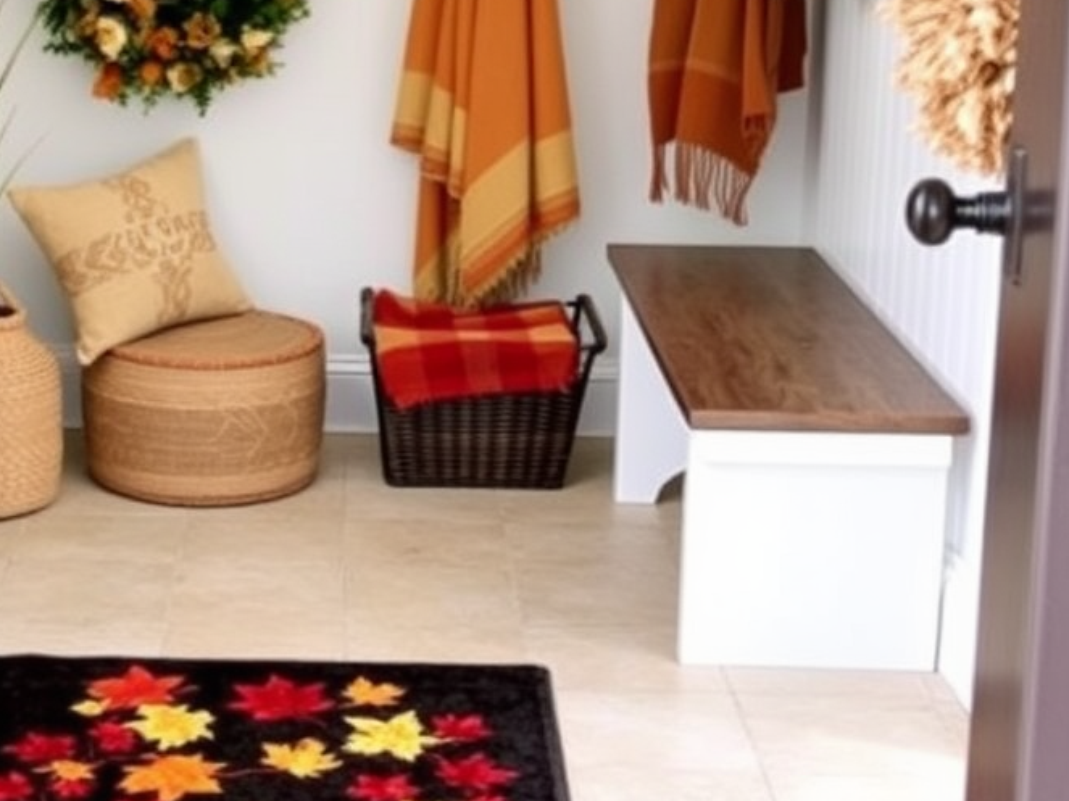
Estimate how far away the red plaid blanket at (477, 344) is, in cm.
501.2
